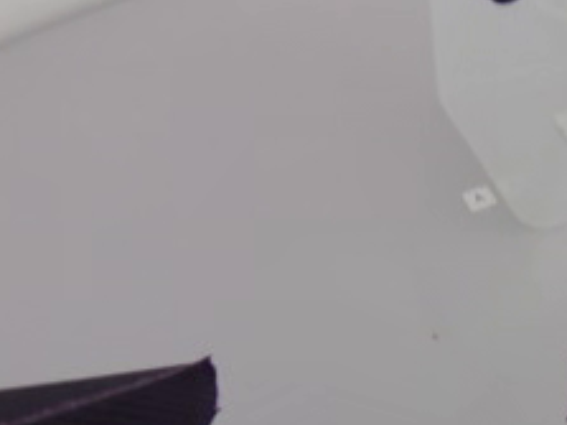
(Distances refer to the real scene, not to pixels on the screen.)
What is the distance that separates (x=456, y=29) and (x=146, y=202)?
0.225m

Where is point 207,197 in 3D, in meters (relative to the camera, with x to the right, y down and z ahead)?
(-0.050, -0.010, 0.372)

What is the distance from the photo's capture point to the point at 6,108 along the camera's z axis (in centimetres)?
47.8

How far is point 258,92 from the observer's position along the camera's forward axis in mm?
430

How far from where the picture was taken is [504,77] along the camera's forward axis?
273 mm

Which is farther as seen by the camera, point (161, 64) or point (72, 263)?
point (161, 64)

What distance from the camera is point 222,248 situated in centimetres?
34.5

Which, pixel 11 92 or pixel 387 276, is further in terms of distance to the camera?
pixel 11 92

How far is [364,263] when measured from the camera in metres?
0.323

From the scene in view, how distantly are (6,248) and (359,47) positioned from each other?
309mm

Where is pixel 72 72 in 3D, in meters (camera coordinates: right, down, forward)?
(-0.196, -0.125, 0.492)

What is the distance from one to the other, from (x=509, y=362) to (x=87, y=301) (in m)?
0.245

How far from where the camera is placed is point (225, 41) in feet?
1.576

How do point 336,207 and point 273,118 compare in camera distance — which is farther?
point 273,118

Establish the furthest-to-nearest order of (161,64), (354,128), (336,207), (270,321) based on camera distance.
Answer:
1. (161,64)
2. (354,128)
3. (336,207)
4. (270,321)

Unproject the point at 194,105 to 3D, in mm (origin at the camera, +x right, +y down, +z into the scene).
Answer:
(-69, -81, 432)

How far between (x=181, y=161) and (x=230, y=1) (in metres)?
0.209

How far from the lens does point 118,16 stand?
0.543 meters

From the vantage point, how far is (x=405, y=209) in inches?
13.44

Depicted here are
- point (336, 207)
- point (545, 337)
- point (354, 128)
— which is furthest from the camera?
point (354, 128)

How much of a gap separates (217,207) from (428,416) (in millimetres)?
183

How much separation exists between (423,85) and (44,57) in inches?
14.25

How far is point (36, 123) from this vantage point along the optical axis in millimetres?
455
